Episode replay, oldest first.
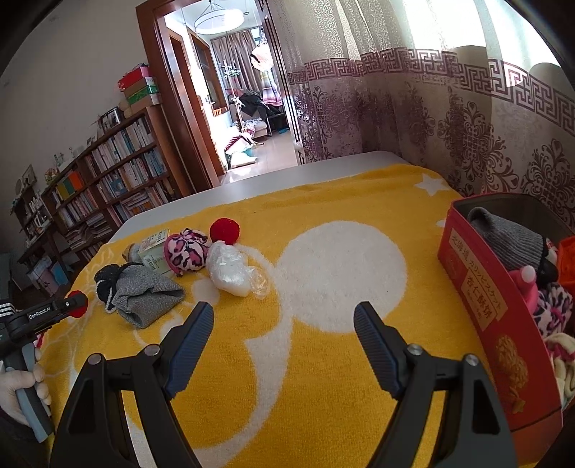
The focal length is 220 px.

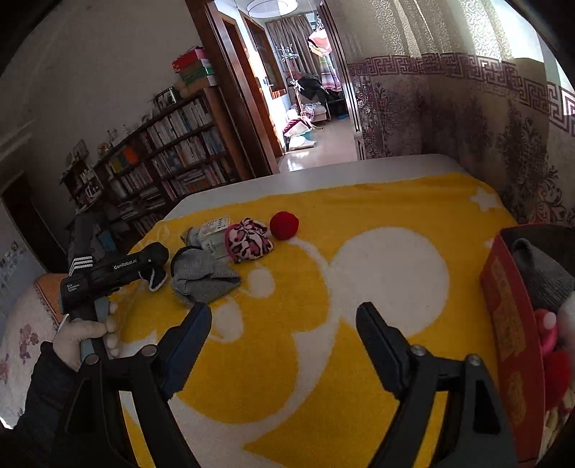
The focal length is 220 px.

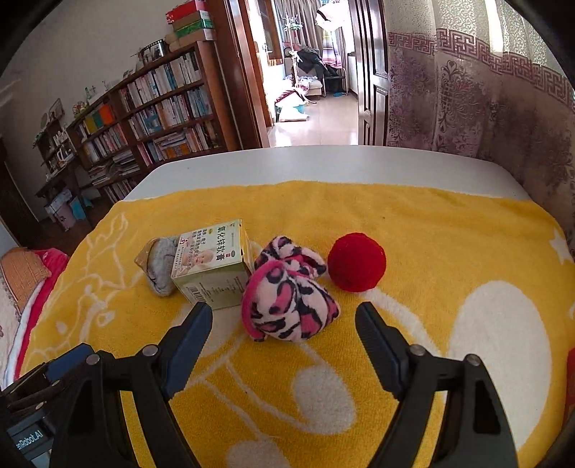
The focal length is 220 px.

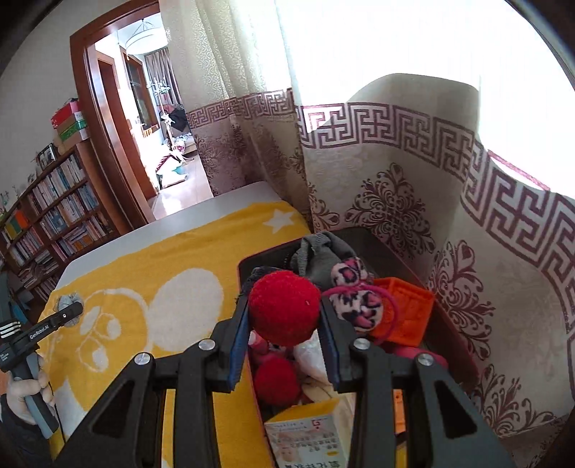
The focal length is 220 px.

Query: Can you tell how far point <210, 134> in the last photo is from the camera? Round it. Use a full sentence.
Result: Point <210, 134> in the last photo has a depth from the camera of 50 centimeters.
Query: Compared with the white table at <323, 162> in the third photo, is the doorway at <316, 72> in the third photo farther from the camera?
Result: yes
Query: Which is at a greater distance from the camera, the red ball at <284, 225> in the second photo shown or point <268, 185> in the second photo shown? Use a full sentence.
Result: Of the red ball at <284, 225> in the second photo shown and point <268, 185> in the second photo shown, the one farther from the camera is point <268, 185> in the second photo shown.
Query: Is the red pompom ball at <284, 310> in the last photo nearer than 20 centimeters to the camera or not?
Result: yes
